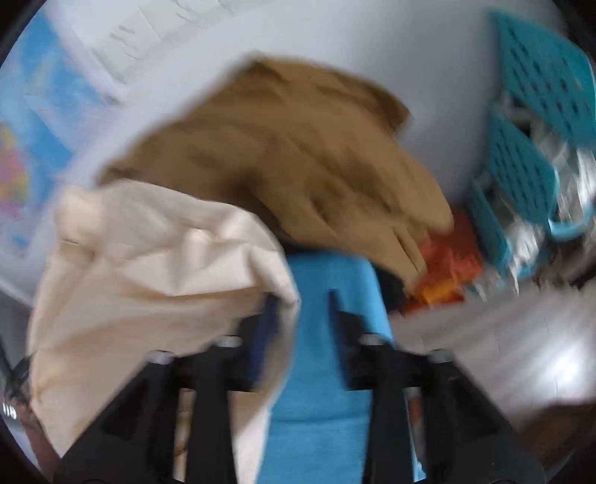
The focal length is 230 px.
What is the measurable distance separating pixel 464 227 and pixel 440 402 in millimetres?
681

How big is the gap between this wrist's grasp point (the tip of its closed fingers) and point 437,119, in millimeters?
473

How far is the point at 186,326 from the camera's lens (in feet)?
0.406

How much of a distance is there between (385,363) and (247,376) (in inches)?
1.71

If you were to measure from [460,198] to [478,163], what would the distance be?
5.08 inches

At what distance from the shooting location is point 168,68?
9.01 inches

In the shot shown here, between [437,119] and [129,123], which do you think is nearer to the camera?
[129,123]

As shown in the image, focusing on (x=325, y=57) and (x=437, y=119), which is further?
(x=437, y=119)

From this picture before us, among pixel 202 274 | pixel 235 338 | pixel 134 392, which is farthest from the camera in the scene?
pixel 202 274

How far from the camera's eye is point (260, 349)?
7.4cm

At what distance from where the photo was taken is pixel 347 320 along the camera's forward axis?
89 millimetres

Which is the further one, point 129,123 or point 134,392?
point 129,123

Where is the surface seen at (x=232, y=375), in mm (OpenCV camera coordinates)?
(-20, 42, 61)

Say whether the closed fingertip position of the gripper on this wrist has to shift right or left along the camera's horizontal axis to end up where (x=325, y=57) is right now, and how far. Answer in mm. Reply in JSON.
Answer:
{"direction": "right", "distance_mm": 42}

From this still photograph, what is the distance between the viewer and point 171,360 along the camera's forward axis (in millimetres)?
60

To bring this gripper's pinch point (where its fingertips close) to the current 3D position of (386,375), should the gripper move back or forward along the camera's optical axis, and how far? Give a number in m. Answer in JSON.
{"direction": "back", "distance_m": 0.073}

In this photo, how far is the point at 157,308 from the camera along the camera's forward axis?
0.128m

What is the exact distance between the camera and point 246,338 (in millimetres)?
73

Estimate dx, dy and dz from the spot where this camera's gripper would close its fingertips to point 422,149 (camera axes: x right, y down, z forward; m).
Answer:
(0.280, -0.243, 0.300)

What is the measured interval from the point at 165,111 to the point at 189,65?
0.090 metres

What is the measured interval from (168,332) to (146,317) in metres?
0.023

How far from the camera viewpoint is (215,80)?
27.2 centimetres

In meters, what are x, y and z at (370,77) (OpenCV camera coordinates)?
(0.123, -0.277, 0.299)

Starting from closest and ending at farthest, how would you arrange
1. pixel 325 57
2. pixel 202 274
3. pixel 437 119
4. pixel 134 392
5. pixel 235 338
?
pixel 134 392
pixel 235 338
pixel 202 274
pixel 325 57
pixel 437 119

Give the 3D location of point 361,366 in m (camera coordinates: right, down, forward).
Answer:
(0.022, 0.043, 0.068)

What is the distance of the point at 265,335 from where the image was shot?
0.266 ft

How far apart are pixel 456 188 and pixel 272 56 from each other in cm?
56.9
